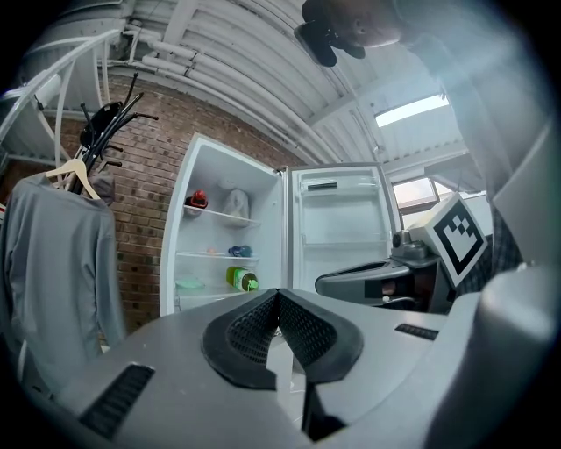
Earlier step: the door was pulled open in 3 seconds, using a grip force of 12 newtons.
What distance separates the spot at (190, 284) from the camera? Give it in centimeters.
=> 56.0 cm.
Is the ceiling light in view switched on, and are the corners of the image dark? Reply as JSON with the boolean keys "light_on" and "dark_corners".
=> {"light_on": true, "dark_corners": true}
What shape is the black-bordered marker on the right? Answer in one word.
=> Square
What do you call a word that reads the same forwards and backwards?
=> A word that reads the same in both directions is called a palindrome.
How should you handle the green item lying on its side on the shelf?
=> Grip it gently around its body and lift it clear of the shelf before pulling it out, so it doesn't roll or knock anything.
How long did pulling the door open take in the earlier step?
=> It took 3 seconds.
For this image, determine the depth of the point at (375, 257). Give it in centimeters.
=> 44.7 cm.
